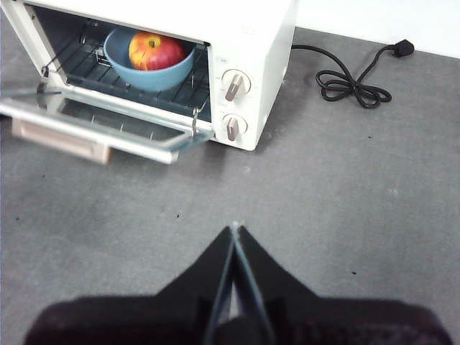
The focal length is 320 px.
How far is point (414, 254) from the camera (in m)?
0.44
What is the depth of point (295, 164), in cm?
52.0
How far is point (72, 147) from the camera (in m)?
0.39
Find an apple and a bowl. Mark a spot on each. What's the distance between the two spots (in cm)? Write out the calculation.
Apple: pixel (152, 50), depth ≈ 42.4 cm
Bowl: pixel (155, 80), depth ≈ 44.0 cm
Gap in the image plane ≈ 3.5 cm
Depth gap = 44.0 - 42.4 = 1.6 cm
Distance = √(gap in the image plane² + depth gap²) = √(3.5² + 1.6²) = 3.8 cm
